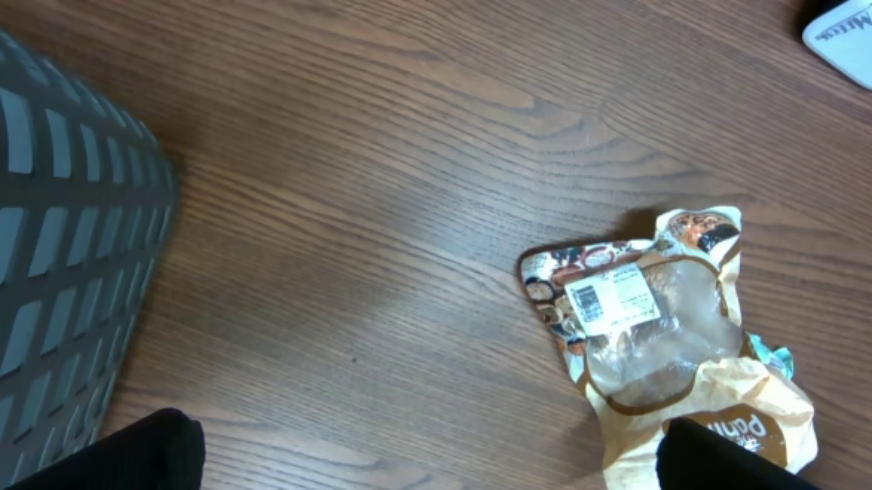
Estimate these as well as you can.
[request] Should the hand be moved left or right to match up with the grey basket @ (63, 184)?
[reply] For the grey basket, it's left.
[request] Is the gripper going to be short of the grey basket even after moving 20 centimetres in the direction it points? (Y/N)
[reply] N
